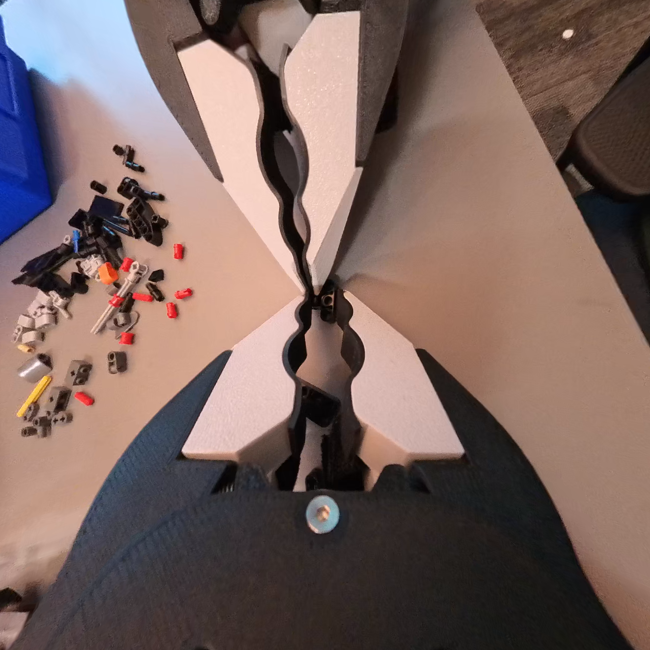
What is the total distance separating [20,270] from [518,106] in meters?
0.376

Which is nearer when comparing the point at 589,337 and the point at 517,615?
the point at 517,615

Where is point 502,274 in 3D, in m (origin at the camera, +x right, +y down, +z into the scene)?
(0.086, -0.025, 0.132)

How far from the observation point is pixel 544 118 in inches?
32.84

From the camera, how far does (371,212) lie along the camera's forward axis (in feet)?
0.507

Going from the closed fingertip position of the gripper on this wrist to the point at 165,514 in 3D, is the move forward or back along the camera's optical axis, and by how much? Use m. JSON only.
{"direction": "back", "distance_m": 0.099}

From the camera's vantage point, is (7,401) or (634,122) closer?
(634,122)

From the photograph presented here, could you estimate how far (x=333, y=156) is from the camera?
0.102 meters

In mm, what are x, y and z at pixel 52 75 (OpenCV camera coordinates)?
(-267, -245, 267)

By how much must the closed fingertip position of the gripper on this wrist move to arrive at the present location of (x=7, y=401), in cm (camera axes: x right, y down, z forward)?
(-25.9, 7.8, 7.1)

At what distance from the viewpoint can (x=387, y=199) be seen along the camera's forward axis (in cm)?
15.3

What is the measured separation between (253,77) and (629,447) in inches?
7.85

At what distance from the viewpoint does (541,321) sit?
0.124m

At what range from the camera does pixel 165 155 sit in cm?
20.8

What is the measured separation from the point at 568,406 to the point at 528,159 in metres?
0.118

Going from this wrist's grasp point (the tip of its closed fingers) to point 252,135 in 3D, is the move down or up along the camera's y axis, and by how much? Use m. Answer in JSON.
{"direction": "up", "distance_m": 0.056}

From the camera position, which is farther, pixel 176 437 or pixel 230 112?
pixel 230 112

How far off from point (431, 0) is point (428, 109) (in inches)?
2.80

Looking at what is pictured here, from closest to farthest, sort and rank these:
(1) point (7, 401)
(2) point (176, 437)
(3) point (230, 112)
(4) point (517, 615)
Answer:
(4) point (517, 615), (2) point (176, 437), (3) point (230, 112), (1) point (7, 401)

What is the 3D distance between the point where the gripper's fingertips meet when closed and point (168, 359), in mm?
116

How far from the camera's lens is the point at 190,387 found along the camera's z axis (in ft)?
0.262

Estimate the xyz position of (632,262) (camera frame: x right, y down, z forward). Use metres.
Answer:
(0.206, -0.042, 0.182)

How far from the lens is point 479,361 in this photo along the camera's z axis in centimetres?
13.0

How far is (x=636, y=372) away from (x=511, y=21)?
1.367 meters

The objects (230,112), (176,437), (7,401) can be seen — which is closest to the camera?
(176,437)

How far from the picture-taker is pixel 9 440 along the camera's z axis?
0.707 ft

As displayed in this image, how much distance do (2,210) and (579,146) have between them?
1.440ft
